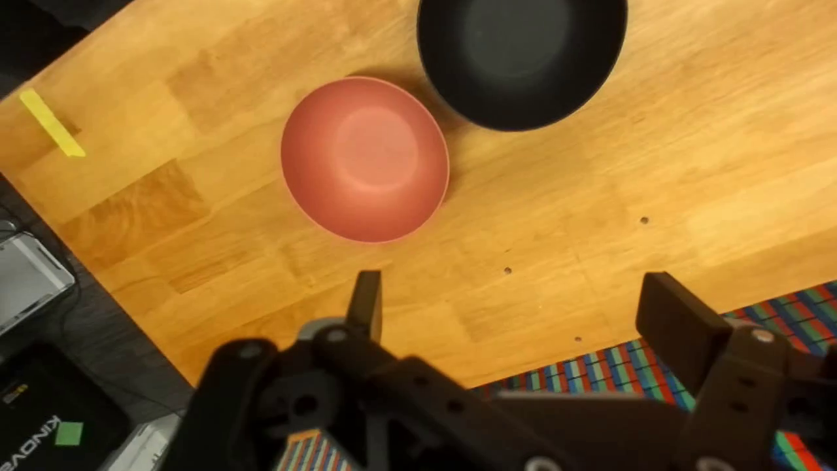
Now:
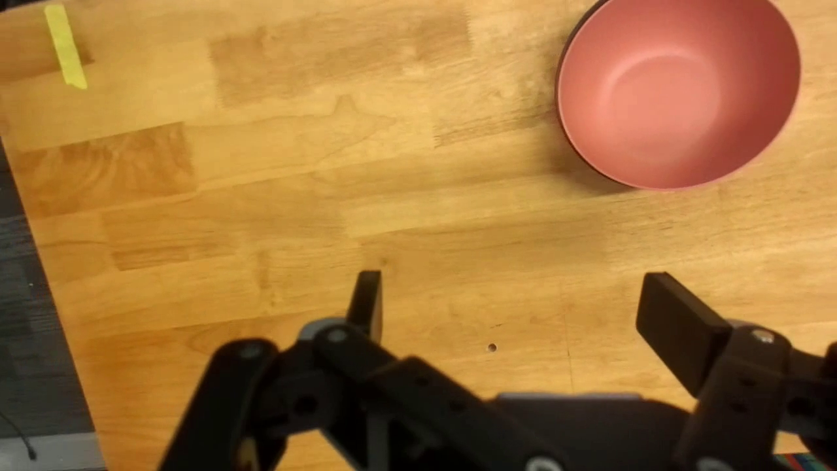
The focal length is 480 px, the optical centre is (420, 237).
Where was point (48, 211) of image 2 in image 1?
[105, 264]
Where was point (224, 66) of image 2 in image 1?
[187, 98]
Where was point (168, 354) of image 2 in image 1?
hidden
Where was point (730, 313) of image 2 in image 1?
[722, 180]
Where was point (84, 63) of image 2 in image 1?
[73, 134]
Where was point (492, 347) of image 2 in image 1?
[507, 270]
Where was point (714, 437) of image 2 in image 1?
on the gripper
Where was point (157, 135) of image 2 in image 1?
[159, 176]
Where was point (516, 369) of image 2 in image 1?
[534, 282]
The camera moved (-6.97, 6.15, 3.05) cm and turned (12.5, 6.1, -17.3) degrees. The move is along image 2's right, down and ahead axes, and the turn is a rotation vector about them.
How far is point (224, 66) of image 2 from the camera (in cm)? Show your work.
Same point in image 1: (187, 98)
Lens distortion: small
With the camera's turn undone = (187, 98) rotated by (-12.5, -6.1, 17.3) degrees = (173, 131)
Parallax in y = 131 - 66 = 65 px
Pixels from centre = 131 - 237 = -106 px
Depth = (focal length * move down - pixels from centre * move ahead) / parallax = (480 * 6.15 - (-106) * 3.05) / 65 = (2952 - (-323.3)) / 65 = 3275.3 / 65 = 50.4 cm
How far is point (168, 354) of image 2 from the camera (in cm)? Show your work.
Same point in image 1: hidden, so can't triangulate
Estimated depth ~ 58.8 cm
